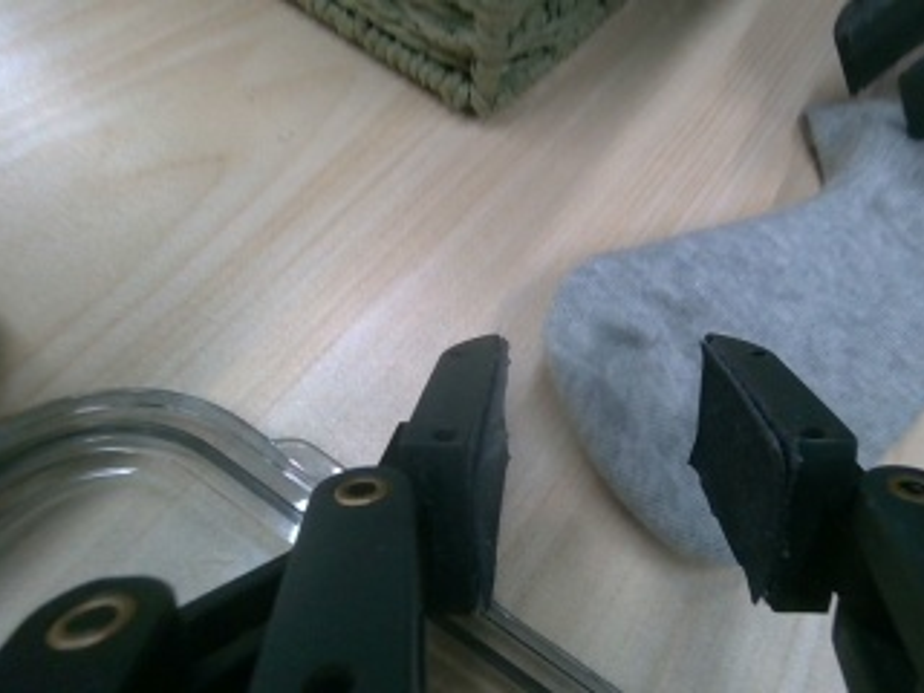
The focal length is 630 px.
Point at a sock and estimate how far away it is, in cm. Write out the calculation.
Pixel: (798, 310)
Edges: (726, 223), (885, 450)
Apparent size = √((885 − 726)² + (450 − 223)²) = 277 px
Actual size ≈ 6.2 cm
Distance from the camera = focal length × actual size / apparent size = 630 × 6.2 / 277 = 14.1 cm
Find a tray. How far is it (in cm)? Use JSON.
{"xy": [105, 477], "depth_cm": 10.0}
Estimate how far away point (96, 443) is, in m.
0.102
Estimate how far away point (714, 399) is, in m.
0.090
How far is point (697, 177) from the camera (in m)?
0.164
